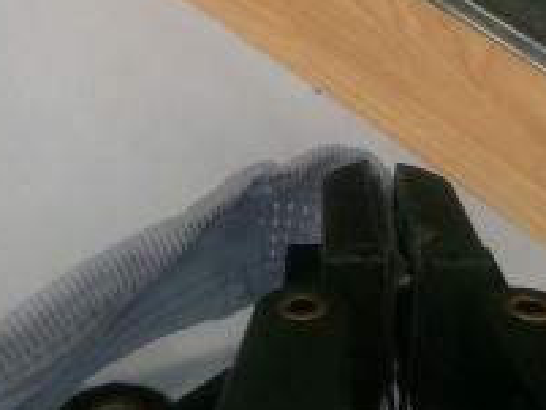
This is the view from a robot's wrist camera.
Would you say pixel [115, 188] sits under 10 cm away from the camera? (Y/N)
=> N
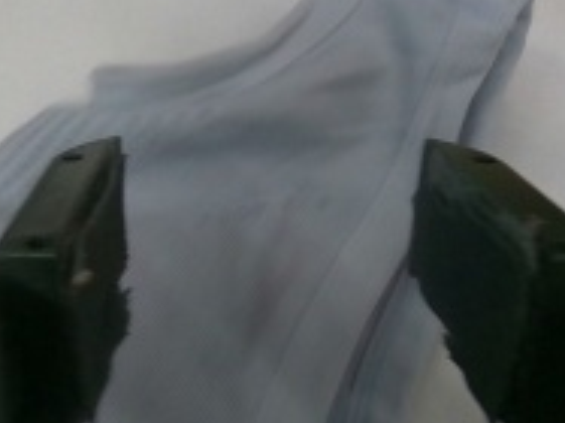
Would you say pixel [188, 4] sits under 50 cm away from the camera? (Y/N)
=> Y
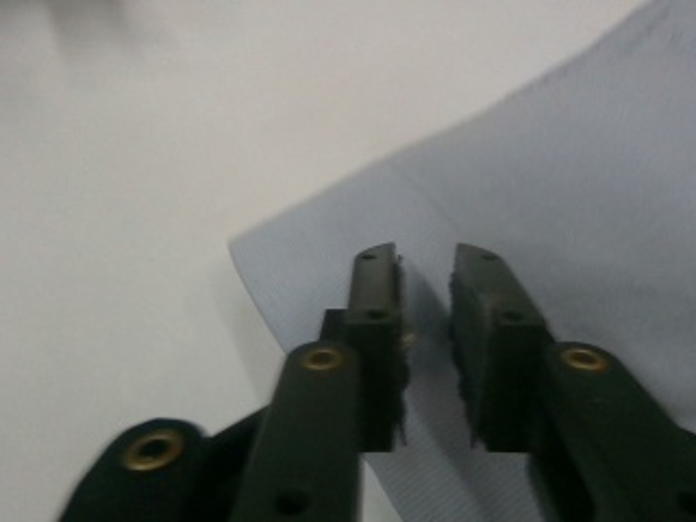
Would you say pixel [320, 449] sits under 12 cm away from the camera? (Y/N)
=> Y
